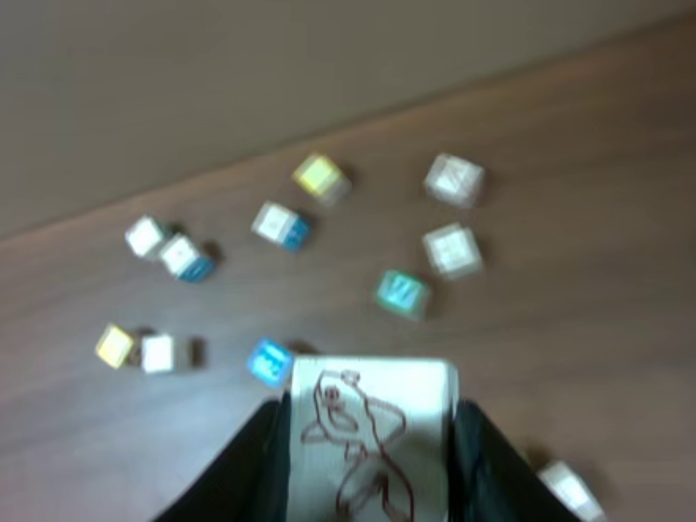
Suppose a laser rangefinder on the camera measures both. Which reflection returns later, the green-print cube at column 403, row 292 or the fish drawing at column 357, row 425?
the green-print cube
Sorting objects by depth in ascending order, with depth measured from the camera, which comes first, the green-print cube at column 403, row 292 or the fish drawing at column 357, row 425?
the fish drawing
